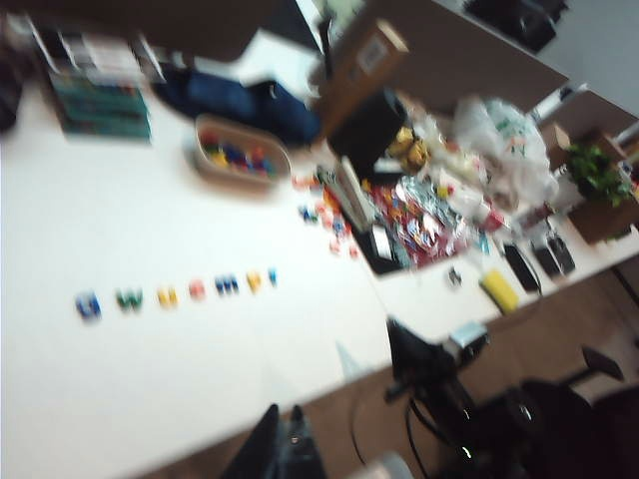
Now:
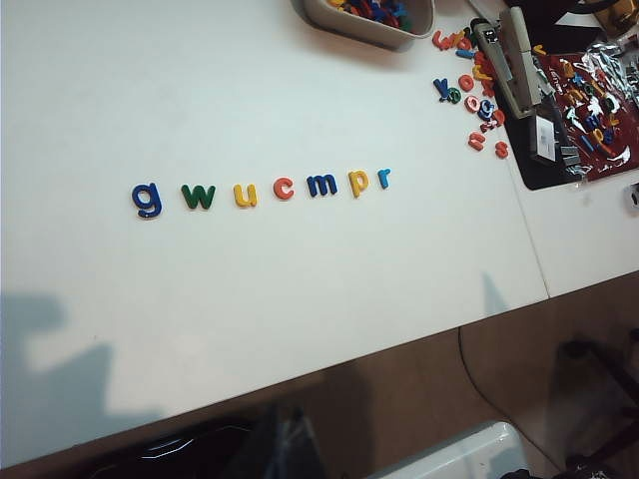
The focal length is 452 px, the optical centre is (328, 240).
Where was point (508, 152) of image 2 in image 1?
[358, 253]
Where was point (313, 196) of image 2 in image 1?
[219, 291]
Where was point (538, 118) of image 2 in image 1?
[374, 232]
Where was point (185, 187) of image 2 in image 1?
[118, 291]
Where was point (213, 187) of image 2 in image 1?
[140, 289]
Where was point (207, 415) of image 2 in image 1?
out of view
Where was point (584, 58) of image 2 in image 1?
[397, 192]
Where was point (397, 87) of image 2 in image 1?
[272, 213]
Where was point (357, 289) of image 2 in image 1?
[264, 360]
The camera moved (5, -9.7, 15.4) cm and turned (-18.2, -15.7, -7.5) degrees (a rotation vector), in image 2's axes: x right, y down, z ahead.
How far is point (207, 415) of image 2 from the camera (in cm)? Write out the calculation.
Same point in image 1: out of view, so can't triangulate
Depth ≈ 106.8 cm
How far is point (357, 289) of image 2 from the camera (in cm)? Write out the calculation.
Same point in image 1: (264, 360)
Lens distortion: small
With the camera's turn undone = (264, 360) rotated by (18.2, 15.7, 7.5) degrees = (384, 212)
Parallax in y = 212 - 289 = -77 px
Pixels from centre = 212 - 240 = -28 px
Depth = (focal length · move down - pixels from centre · move ahead) / parallax = (452 · (-9.7) - (-28) · 15.4) / (-77) = (-4384.4 - (-431.2)) / (-77) = -3953.2 / (-77) = 51.3 cm
